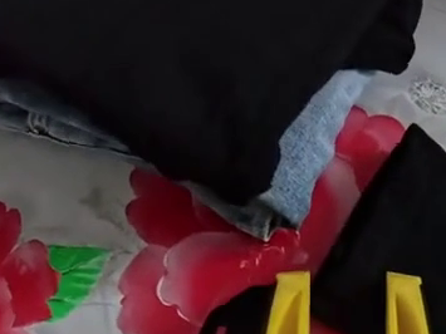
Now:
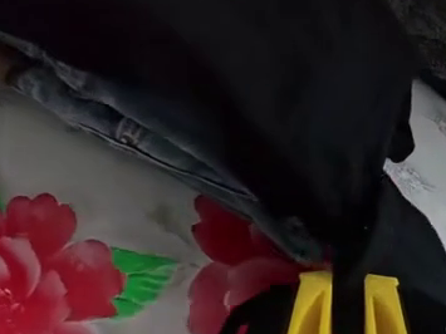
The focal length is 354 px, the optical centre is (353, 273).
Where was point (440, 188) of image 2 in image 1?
out of view
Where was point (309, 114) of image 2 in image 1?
[153, 29]
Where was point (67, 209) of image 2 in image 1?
[14, 212]
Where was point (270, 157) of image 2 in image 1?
[89, 106]
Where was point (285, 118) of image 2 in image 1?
[103, 47]
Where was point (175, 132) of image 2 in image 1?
[57, 107]
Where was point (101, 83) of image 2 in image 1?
out of view
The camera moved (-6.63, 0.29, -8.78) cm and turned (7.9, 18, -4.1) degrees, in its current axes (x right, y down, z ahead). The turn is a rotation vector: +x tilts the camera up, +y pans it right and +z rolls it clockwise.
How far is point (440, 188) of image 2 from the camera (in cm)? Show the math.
Same point in image 1: out of view, so can't triangulate
Depth by eye ~ 36.1 cm
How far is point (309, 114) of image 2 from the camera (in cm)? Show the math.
Same point in image 1: (153, 29)
Lens distortion: too large to triangulate
Depth by eye ~ 16.5 cm
